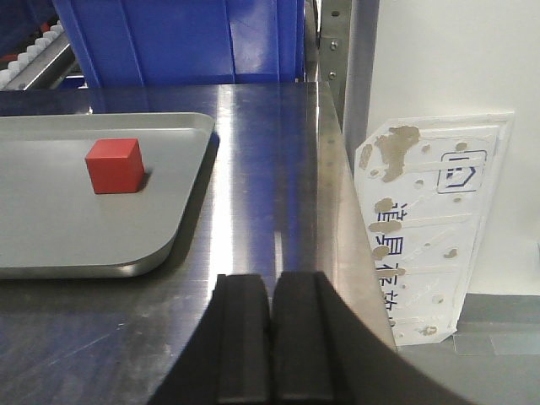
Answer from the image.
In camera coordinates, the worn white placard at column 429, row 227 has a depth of 98.2 cm.
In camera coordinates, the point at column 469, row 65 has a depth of 75.4 cm.
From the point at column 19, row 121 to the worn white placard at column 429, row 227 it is 84.4 cm.
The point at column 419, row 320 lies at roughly 116.2 cm from the camera.
